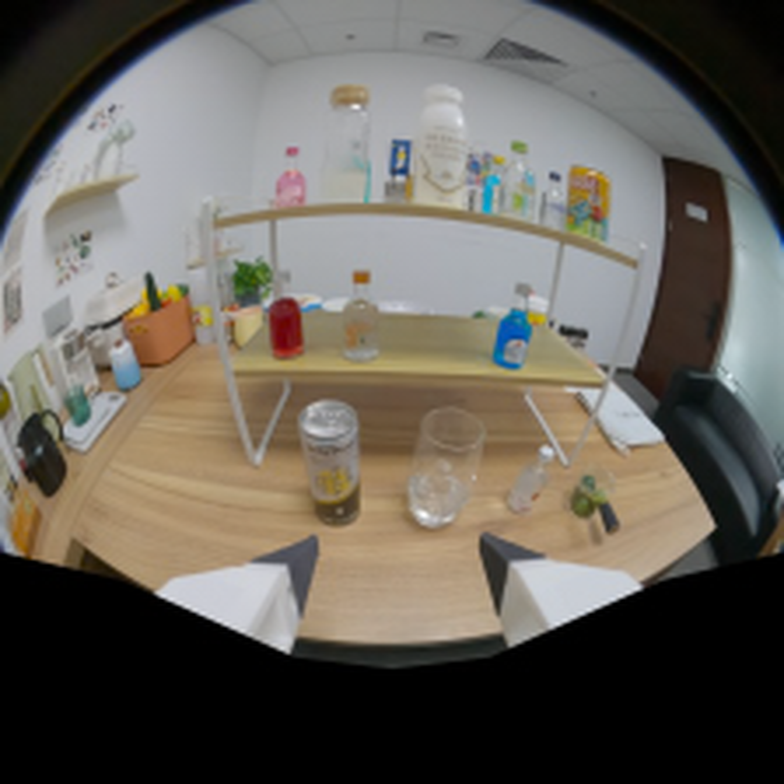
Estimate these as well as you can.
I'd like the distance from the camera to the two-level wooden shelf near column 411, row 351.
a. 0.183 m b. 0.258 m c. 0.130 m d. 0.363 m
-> d.
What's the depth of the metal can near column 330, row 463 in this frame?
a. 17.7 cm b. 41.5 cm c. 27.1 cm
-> c.
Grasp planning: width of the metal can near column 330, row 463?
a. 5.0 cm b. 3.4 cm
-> a.
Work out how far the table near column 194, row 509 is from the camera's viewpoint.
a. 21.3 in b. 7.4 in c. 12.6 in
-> c.
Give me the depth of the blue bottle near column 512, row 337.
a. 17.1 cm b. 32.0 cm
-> b.
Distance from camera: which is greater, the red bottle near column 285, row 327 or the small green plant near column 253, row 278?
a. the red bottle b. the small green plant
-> b.
